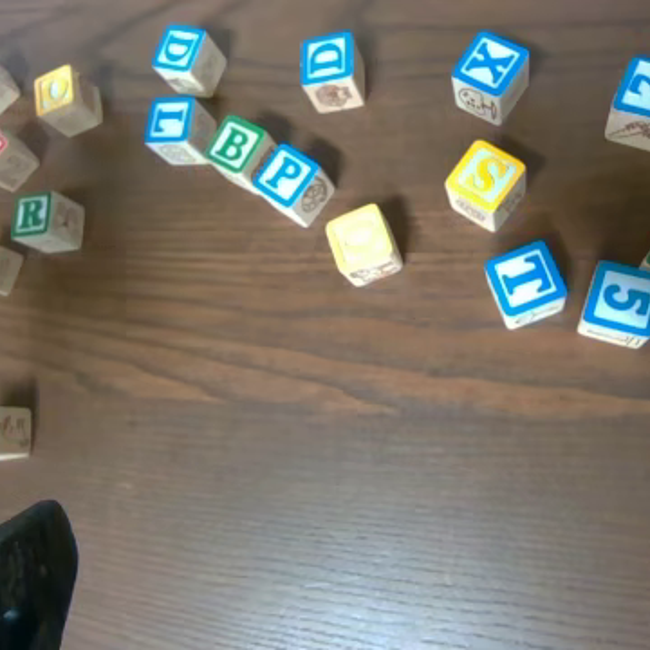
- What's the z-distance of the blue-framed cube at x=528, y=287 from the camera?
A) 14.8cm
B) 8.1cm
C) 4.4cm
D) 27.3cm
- D
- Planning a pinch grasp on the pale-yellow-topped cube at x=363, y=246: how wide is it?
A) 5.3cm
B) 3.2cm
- B
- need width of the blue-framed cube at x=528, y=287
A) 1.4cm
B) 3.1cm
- B
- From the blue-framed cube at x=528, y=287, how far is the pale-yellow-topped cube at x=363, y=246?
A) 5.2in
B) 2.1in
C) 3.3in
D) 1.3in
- C
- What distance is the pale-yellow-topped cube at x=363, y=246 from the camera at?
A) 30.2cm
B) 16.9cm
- A
